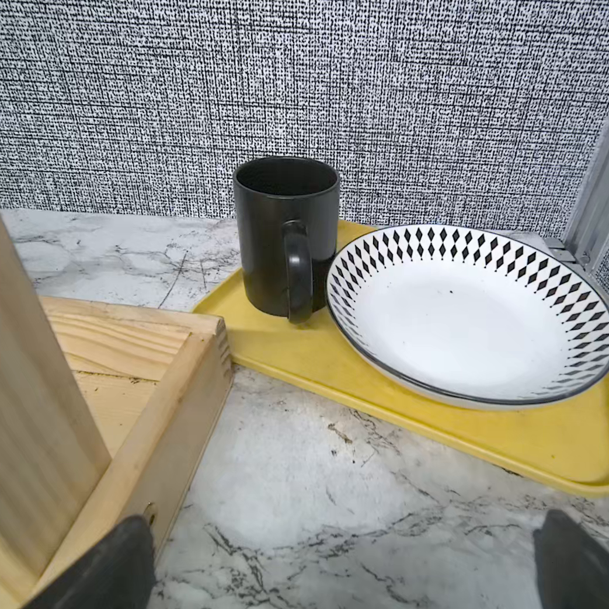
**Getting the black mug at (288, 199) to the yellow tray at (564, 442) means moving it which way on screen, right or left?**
right

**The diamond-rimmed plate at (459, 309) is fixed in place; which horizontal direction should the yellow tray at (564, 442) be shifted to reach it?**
left

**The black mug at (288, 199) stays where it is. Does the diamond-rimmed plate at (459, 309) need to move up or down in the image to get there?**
up

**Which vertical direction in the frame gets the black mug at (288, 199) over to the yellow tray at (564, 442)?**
down

